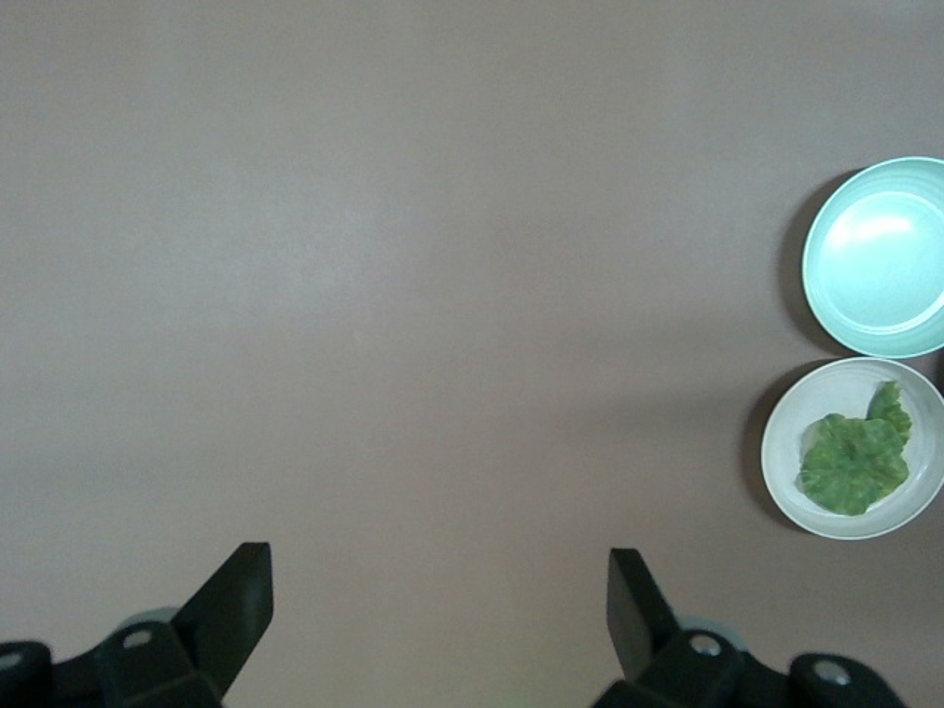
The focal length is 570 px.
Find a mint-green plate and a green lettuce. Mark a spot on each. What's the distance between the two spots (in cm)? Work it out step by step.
Mint-green plate: at (873, 254), depth ≈ 58.0 cm
Green lettuce: at (853, 463), depth ≈ 60.2 cm
Difference in the image plane ≈ 21.9 cm
Depth difference = 60.2 - 58.0 = 2.2 cm
Distance = √(difference in the image plane² + depth difference²) = √(21.9² + 2.2²) = 22.0 cm
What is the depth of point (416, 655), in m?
0.660
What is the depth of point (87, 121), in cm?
58.6
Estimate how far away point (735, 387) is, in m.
0.610
